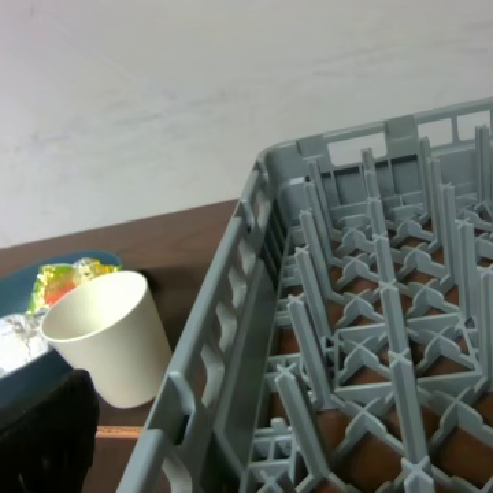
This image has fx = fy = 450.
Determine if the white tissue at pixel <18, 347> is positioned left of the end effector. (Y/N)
Y

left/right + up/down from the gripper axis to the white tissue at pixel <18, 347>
266 mm to the left, then 180 mm down

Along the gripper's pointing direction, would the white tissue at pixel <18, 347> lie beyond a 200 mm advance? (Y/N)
Y

